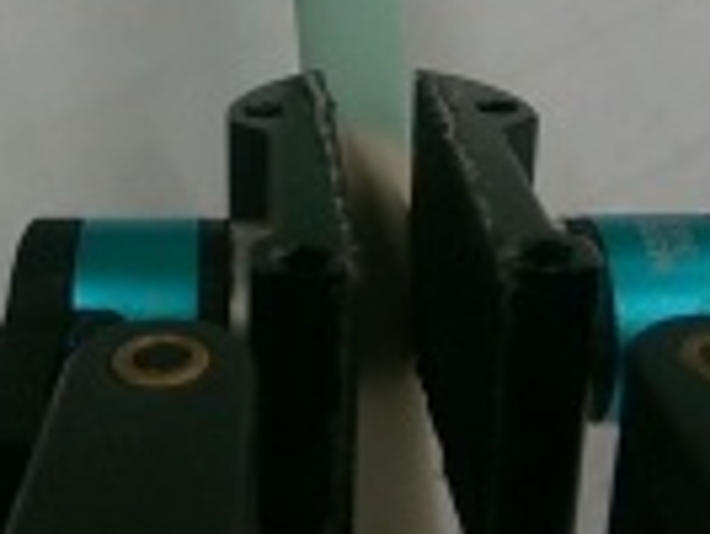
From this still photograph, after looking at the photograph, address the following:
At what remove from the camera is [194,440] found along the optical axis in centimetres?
6.1

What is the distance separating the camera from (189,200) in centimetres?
13.9

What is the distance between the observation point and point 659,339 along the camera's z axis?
7.0 cm

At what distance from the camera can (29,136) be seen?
0.465ft

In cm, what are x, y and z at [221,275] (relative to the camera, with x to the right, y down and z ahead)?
(-0.9, 0.0, 7.8)

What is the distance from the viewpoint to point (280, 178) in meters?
0.082

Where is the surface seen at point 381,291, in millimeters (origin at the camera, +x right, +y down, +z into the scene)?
(2, 2, 98)

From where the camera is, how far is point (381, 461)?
0.322ft

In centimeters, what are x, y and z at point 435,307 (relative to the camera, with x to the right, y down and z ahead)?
(0.6, 0.3, 9.1)

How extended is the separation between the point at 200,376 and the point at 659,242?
3.3cm

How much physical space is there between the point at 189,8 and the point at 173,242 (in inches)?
3.09

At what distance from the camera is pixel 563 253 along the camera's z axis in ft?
0.245

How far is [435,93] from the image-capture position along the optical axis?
0.095m

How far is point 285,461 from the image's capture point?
7.6cm

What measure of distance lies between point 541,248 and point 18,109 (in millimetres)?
89

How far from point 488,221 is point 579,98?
2.93 inches

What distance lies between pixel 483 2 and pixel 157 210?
0.052m
